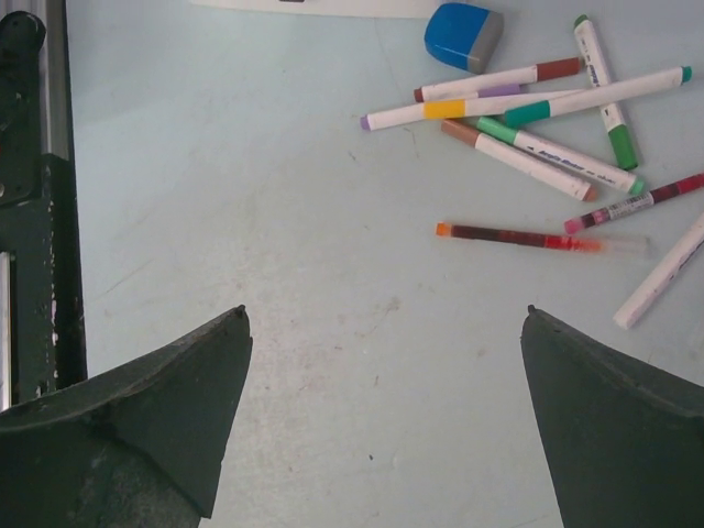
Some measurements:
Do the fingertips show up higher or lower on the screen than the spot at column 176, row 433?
higher
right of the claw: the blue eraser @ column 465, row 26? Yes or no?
yes
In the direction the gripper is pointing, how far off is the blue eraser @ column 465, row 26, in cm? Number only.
28.0
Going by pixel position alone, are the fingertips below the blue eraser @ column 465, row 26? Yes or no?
yes
